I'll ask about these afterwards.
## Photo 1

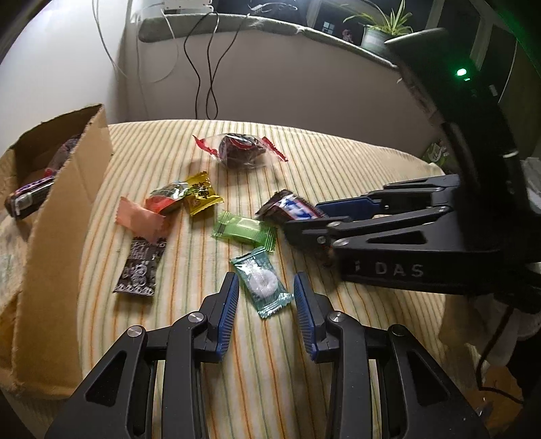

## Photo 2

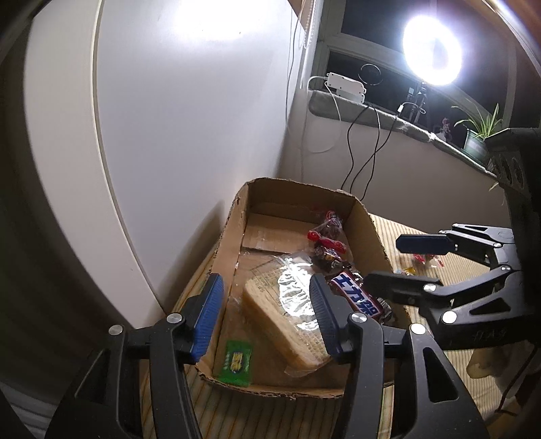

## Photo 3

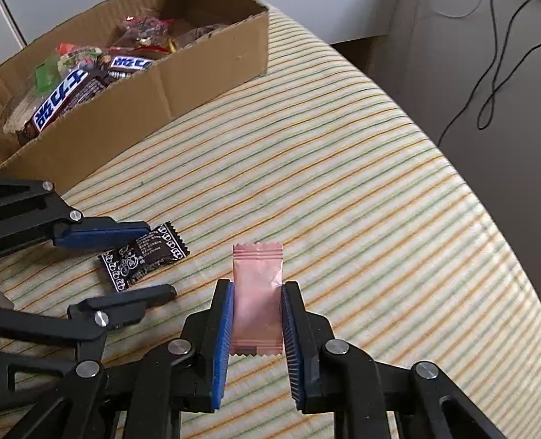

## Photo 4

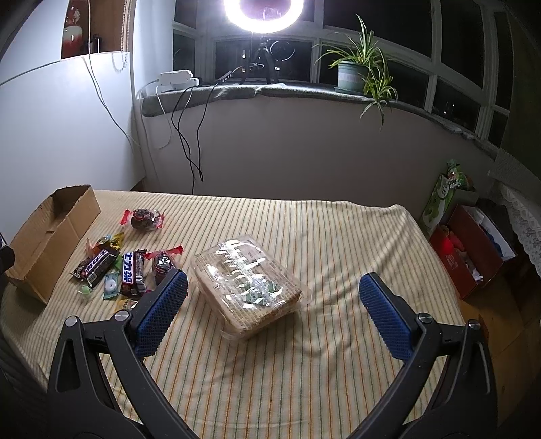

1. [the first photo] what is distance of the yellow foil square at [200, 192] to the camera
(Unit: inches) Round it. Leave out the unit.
6
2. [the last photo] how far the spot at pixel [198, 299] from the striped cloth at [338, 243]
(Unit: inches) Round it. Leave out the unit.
8
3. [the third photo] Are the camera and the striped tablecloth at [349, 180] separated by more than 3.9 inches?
yes
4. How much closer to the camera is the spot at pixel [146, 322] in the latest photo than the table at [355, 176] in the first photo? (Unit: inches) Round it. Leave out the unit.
7
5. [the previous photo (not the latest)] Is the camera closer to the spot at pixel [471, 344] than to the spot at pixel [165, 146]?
yes
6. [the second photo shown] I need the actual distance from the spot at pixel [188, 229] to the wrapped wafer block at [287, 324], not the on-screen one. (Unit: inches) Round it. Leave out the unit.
5
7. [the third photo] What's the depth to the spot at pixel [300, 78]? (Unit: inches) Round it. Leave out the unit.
9
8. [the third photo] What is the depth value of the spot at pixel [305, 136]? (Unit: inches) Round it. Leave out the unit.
8
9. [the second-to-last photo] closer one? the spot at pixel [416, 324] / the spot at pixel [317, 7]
spot at pixel [416, 324]
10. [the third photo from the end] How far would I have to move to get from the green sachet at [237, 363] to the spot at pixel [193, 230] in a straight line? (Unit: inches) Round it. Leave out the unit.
6
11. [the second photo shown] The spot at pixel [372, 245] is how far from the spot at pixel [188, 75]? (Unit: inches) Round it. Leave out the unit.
10
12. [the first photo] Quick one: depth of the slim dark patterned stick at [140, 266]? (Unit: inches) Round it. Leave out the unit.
4
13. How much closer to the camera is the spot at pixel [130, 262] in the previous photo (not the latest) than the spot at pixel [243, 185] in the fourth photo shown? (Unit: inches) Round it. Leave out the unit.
22
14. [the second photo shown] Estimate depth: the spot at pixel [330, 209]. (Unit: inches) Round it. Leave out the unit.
12
